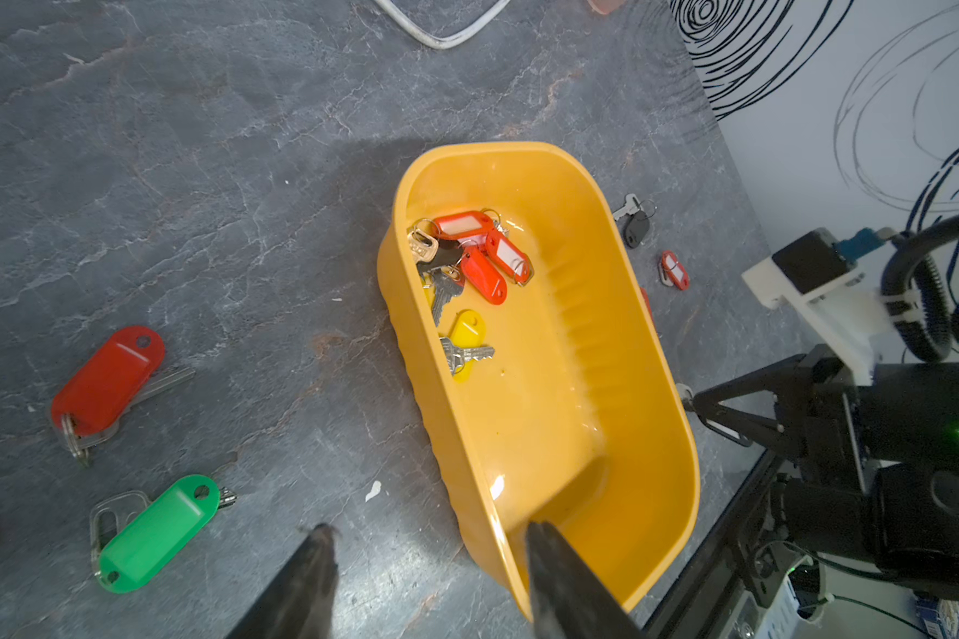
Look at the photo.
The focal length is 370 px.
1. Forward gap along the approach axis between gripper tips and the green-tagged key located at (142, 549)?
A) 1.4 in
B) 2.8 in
A
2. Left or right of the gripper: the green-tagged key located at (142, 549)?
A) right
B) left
B
